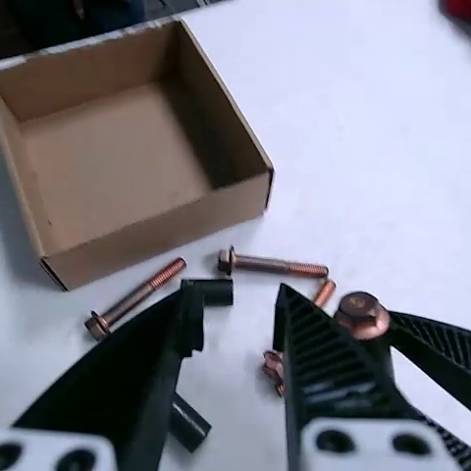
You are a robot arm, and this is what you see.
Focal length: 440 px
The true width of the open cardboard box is 16.4 centimetres.
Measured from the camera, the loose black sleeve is 29.3 centimetres away.
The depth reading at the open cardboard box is 30.5 centimetres.
